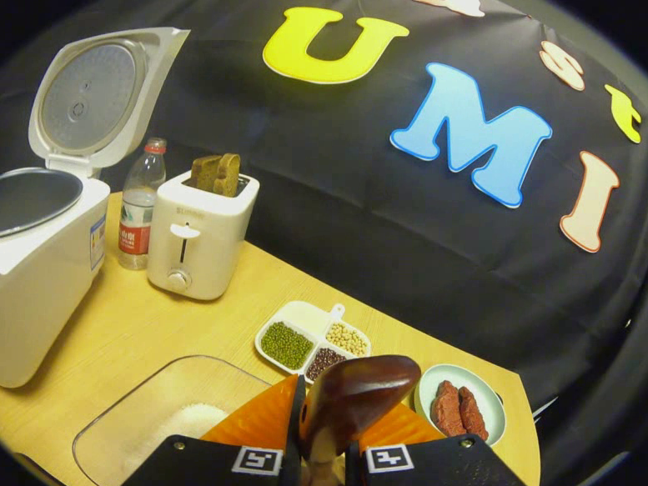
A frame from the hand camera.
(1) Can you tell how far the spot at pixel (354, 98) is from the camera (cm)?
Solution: Approximately 52.4 cm.
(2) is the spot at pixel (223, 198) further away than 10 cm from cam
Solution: yes
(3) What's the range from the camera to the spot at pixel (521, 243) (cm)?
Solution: Roughly 52.0 cm from the viewpoint.
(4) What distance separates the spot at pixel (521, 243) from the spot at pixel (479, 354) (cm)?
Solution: Around 36.8 cm, point to point.
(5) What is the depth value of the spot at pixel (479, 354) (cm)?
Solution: 60.1 cm or so.
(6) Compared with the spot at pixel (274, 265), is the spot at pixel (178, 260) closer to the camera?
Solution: yes
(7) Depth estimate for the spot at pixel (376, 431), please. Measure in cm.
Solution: About 7.7 cm from the camera.
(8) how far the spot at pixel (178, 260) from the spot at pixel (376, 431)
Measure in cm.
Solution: Approximately 32.3 cm.
